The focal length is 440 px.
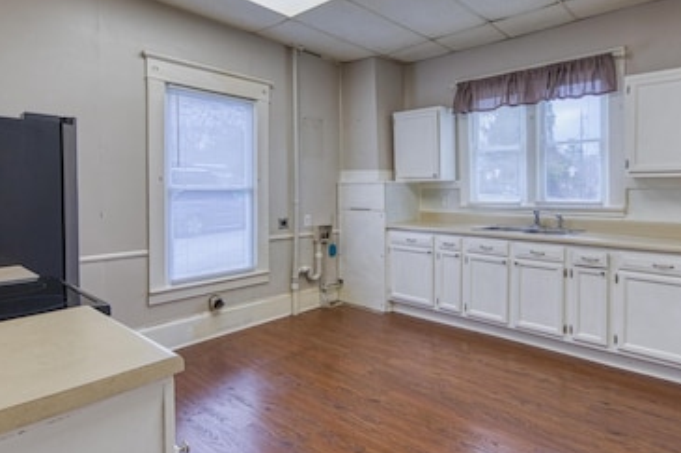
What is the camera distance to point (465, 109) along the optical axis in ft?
13.9

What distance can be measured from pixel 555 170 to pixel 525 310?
1.29 meters

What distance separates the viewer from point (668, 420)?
2364 mm

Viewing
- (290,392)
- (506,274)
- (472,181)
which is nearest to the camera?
(290,392)

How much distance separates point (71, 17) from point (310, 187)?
2.41m

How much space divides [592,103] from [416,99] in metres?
1.85

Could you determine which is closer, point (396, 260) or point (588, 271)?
point (588, 271)

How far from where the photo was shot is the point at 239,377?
10.3 feet

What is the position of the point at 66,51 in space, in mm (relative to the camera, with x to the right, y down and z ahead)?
(-1787, -1179, 3027)

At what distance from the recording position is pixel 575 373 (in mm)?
2991

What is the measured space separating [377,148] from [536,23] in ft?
6.26

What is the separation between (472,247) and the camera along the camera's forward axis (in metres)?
3.78

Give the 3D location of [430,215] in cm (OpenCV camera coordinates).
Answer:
(101, -15, 479)

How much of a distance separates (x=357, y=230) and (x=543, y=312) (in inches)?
81.3

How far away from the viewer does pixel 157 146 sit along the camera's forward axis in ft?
11.4

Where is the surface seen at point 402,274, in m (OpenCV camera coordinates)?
(0.63, 0.45, 4.38)

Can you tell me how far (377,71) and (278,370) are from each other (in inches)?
120

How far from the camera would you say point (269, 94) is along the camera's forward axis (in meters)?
4.14

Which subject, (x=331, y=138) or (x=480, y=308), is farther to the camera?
(x=331, y=138)

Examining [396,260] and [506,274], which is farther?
[396,260]

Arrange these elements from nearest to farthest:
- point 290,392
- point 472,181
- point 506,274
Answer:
point 290,392
point 506,274
point 472,181

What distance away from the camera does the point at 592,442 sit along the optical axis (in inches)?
87.3

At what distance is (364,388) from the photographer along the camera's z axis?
290 cm
